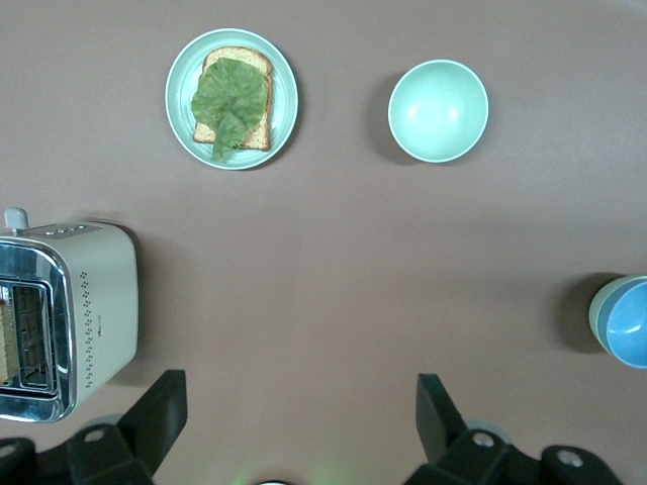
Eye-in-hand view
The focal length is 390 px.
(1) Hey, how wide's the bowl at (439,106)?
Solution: 13.4 cm wide.
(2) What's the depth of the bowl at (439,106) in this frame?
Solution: It's about 56.9 cm away.
